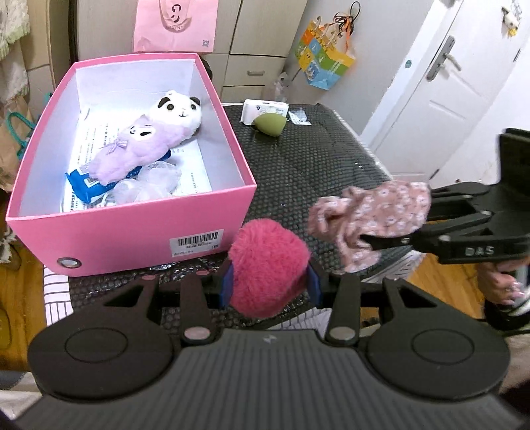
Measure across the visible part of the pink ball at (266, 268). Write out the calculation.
Real size ≈ 4.1 cm
Endpoints: (232, 264), (305, 274)
Size in the image = √((305 - 232)² + (274 - 264)²) = 74 px
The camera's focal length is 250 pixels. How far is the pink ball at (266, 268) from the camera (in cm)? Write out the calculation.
Distance = focal length × real size / size in the image = 250 × 4.1 / 74 = 13.9 cm
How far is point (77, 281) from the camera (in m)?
0.192
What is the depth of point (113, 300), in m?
0.074
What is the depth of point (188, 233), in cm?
21.2
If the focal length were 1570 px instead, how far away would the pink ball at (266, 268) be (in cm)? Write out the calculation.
Distance = focal length × real size / size in the image = 1570 × 4.1 / 74 = 87.0 cm
